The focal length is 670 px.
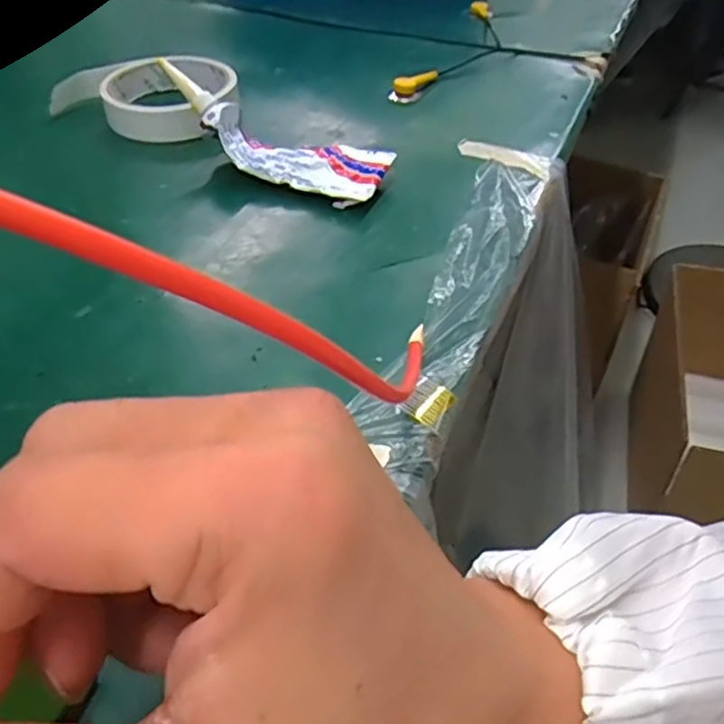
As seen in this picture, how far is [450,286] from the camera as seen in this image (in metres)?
0.310

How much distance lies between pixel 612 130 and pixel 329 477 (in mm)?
2132

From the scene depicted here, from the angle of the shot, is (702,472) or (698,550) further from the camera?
(702,472)

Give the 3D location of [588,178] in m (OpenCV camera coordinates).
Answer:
(0.383, -0.311, 1.140)

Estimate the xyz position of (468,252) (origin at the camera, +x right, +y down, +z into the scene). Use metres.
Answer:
(0.052, -0.054, 0.332)

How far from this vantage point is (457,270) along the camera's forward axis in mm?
321

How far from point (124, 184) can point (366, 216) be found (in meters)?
0.145

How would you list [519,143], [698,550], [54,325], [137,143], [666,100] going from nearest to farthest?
[698,550]
[54,325]
[137,143]
[519,143]
[666,100]

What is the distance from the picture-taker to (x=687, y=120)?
76.67 inches

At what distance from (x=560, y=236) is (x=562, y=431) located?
145 mm

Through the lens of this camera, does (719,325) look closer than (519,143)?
No

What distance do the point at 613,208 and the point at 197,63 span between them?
88.6cm

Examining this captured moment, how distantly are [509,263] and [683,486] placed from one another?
25.63 inches

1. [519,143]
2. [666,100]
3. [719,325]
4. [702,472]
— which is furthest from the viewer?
[666,100]

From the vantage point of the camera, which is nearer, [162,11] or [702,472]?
[162,11]

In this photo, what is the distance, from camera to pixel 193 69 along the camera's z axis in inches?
18.29

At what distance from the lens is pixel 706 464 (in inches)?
32.30

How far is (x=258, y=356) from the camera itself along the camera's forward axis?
28.7cm

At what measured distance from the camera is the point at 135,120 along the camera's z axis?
0.422 m

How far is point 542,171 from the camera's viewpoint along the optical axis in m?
0.402

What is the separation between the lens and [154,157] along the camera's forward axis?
16.11 inches

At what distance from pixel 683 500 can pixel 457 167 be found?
0.646m

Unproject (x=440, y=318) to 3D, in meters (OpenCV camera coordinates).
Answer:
(0.035, -0.019, 0.296)
